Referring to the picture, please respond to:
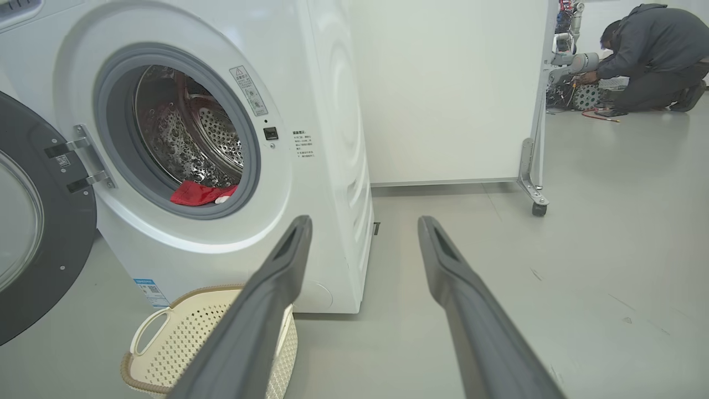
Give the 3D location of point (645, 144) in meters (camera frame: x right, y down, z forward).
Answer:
(1.550, -0.395, 1.396)

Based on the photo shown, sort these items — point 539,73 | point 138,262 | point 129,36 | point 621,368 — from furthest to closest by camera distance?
point 539,73 → point 138,262 → point 621,368 → point 129,36

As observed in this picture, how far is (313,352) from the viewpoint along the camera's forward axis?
629 mm

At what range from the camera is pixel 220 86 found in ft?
1.417

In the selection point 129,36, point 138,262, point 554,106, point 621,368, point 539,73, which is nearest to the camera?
point 129,36

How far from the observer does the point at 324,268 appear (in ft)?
1.972

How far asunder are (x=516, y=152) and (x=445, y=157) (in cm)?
25.4

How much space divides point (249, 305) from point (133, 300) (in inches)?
41.07

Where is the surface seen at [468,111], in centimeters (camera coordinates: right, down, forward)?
(39.7, -37.2, 94.7)

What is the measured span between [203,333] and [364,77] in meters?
0.889

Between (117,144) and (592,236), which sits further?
(592,236)

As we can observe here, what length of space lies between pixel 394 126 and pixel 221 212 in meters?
0.694

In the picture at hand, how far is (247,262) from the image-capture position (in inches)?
24.16

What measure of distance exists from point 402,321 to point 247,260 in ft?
1.290

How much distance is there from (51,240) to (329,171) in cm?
51.3

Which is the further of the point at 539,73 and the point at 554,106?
the point at 554,106

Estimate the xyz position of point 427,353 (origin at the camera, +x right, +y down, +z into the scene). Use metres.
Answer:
(0.162, 0.290, 0.595)

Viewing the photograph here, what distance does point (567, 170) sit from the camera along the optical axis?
125.2cm

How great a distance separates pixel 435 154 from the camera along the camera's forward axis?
1058 mm

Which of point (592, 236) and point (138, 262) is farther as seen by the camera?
point (592, 236)

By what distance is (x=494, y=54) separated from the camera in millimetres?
834

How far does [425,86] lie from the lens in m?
0.920

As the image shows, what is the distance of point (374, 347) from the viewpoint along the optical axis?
624mm
